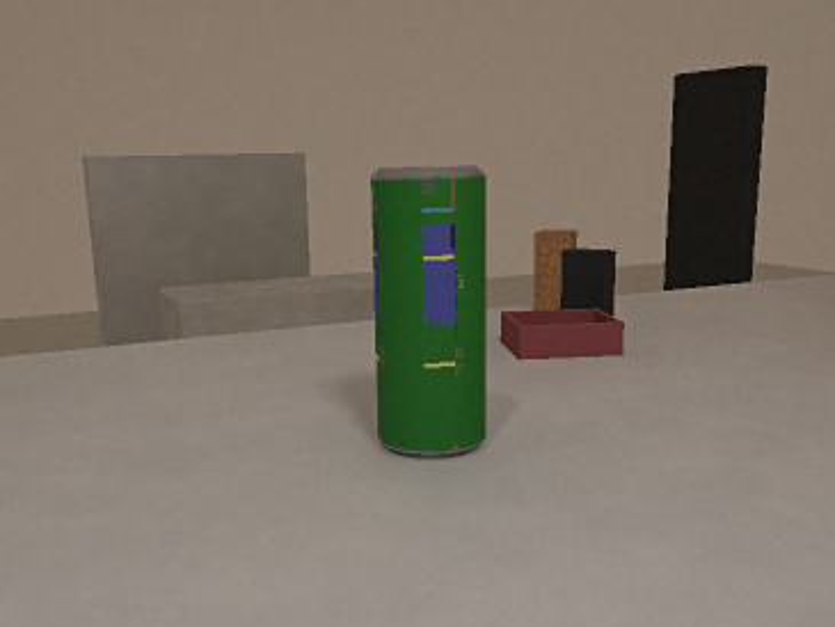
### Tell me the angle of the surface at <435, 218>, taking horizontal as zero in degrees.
Around 90°.

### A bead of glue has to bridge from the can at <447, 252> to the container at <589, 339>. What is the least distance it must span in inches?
Around 6.7 inches.

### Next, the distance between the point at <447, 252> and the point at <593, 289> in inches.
Around 12.5 inches.

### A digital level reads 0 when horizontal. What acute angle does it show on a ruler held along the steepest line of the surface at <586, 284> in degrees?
Around 90°.

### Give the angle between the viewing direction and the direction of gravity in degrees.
Around 80°.

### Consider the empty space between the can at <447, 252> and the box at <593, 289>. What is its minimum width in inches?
Around 10.4 inches.

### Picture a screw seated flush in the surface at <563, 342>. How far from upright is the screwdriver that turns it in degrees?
Around 90°.

